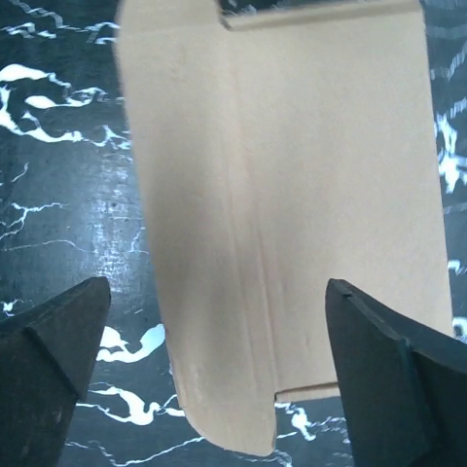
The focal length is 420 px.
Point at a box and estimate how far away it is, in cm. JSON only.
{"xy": [279, 109], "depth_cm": 19.1}
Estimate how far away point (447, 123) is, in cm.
24.8
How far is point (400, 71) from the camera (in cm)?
19.2
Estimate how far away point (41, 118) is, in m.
0.24
